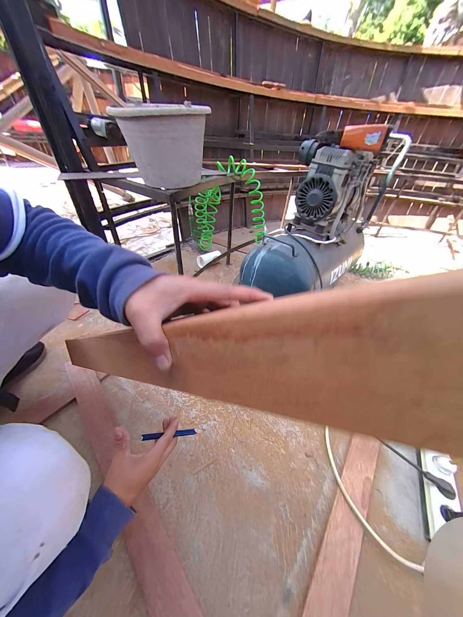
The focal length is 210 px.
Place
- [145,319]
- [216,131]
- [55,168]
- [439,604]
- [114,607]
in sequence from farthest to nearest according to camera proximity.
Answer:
1. [55,168]
2. [216,131]
3. [439,604]
4. [114,607]
5. [145,319]

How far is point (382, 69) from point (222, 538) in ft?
9.645

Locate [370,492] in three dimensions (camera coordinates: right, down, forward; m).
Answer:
(0.332, 0.441, 0.493)

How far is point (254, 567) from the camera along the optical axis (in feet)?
1.309

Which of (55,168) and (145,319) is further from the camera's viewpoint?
(55,168)

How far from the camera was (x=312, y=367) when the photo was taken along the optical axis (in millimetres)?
104

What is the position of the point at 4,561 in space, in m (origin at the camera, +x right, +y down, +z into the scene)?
(-0.175, 0.196, 0.159)

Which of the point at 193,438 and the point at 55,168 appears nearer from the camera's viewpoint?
the point at 193,438

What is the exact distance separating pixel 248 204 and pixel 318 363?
1.712 metres

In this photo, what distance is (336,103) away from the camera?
5.197 feet

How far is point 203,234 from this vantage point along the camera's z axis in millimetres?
1210

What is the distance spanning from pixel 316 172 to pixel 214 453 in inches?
32.43

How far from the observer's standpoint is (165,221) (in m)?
1.748

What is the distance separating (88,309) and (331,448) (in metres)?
0.987

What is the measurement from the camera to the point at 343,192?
2.055ft

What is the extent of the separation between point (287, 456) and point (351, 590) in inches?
8.66

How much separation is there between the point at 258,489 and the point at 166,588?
0.738 ft

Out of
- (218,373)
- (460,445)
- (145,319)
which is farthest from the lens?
(145,319)

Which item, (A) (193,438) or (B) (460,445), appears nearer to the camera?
(B) (460,445)

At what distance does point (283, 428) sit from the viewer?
585mm

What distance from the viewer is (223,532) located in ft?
1.403

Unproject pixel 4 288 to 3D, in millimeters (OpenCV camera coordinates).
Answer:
(-437, -39, 396)

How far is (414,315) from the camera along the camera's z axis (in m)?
0.074
